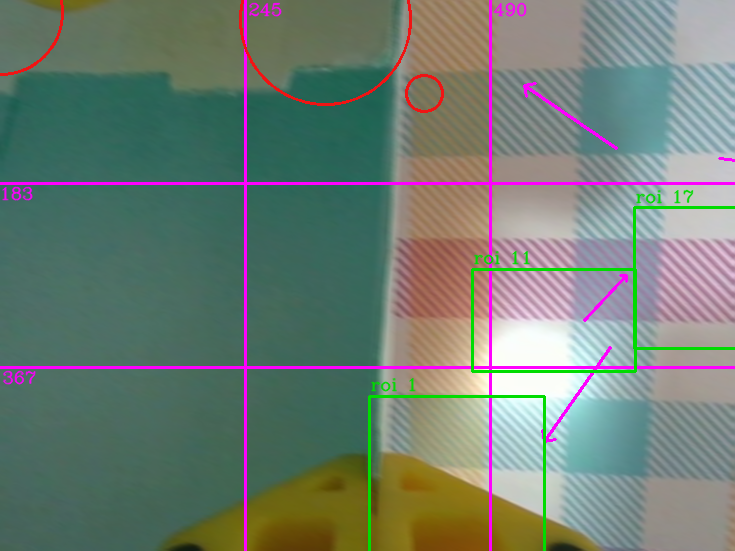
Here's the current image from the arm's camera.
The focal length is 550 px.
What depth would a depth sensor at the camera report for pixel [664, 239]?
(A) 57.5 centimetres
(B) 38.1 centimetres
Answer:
A
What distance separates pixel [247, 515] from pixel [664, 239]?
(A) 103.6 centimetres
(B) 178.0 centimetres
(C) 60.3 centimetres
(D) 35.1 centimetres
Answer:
C
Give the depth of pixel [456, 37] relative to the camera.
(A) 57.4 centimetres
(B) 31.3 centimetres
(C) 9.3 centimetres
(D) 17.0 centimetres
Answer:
A
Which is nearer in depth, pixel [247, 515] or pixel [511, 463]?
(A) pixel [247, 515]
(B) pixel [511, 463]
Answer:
A
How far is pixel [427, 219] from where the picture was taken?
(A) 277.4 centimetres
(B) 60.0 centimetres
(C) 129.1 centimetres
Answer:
B
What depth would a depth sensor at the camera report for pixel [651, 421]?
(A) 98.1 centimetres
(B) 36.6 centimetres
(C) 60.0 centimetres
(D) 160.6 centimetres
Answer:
C
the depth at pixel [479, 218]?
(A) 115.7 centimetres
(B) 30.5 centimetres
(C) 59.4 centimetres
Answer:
C
